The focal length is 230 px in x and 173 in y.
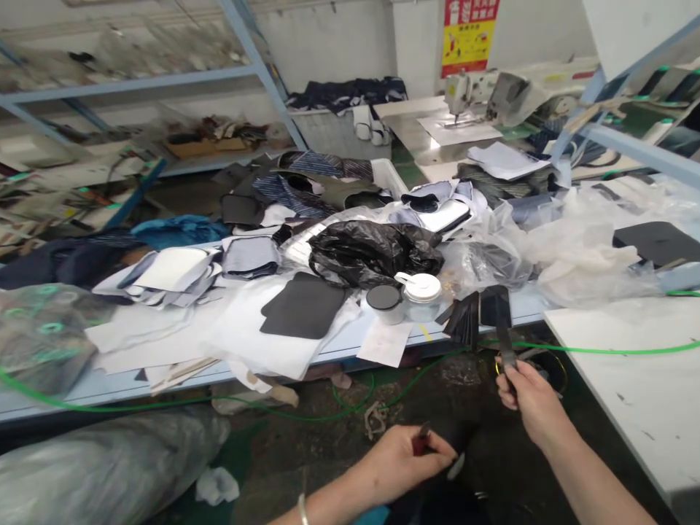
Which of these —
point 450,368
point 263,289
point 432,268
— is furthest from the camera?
point 450,368

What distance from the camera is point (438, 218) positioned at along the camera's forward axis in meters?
0.563

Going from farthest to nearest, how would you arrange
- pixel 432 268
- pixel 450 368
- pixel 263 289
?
pixel 450 368, pixel 263 289, pixel 432 268

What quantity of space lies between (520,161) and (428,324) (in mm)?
612

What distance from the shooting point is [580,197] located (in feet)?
2.018

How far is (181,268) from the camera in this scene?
732 millimetres

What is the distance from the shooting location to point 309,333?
612 mm

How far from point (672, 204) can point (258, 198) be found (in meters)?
1.517

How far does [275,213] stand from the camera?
1014 millimetres

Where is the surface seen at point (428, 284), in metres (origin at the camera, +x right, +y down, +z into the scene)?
(0.149, 0.056, 0.417)

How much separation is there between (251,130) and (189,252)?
3.076 m

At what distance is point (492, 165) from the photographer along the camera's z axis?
0.539 metres

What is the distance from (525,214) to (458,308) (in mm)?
385

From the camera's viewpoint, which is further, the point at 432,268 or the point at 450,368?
the point at 450,368

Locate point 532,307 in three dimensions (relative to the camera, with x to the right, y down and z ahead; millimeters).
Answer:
(459, 153, 500)

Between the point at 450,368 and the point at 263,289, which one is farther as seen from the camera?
the point at 450,368

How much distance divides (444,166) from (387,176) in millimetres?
298

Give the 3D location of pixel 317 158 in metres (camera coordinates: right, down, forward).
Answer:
(-0.135, -0.633, 1.135)

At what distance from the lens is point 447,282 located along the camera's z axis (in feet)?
1.949

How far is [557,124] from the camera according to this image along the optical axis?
0.753 meters

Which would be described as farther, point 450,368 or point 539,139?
point 450,368

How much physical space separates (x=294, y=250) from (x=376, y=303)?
0.388 metres

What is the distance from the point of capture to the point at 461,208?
532mm
